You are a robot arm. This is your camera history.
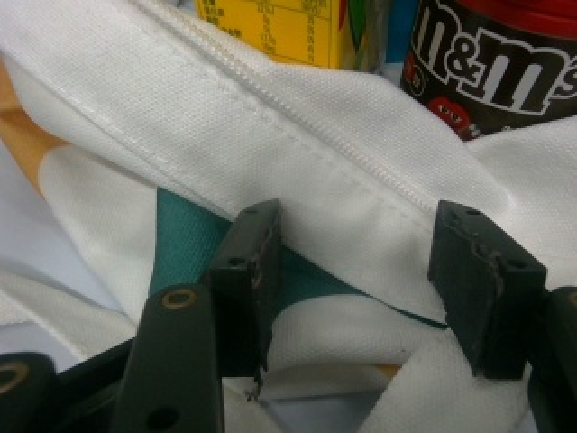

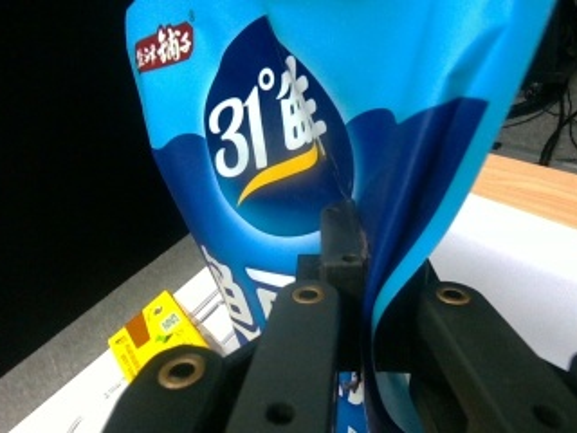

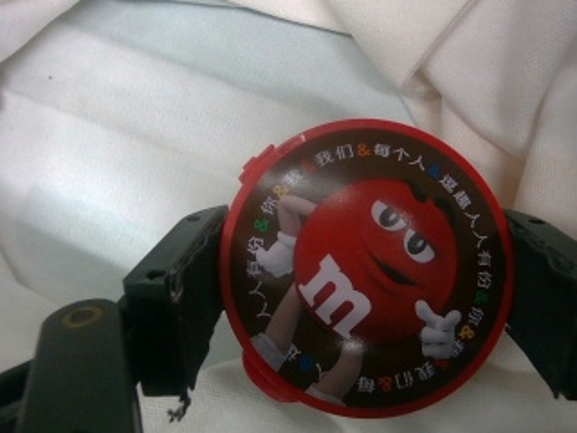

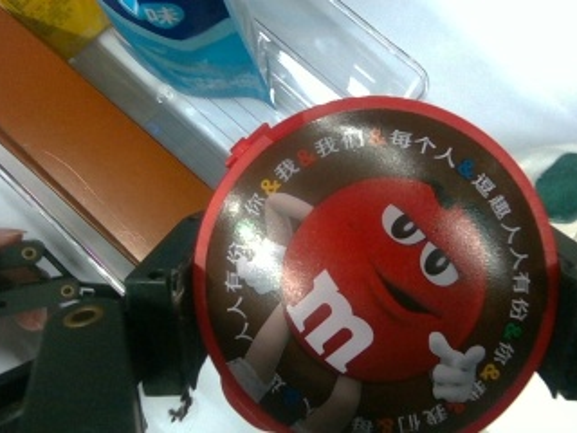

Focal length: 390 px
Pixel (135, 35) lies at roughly 7 in from the camera.
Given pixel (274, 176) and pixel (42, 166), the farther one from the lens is pixel (42, 166).
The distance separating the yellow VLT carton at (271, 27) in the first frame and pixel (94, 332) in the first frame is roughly 3 in.
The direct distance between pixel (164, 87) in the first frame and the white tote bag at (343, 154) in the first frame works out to 2 in.
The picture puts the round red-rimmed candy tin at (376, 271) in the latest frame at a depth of 3 in.
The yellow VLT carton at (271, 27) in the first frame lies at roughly 4 in from the camera.
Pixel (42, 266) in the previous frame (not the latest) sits 6 in from the camera.
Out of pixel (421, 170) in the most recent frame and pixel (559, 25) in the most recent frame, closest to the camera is pixel (421, 170) in the most recent frame.
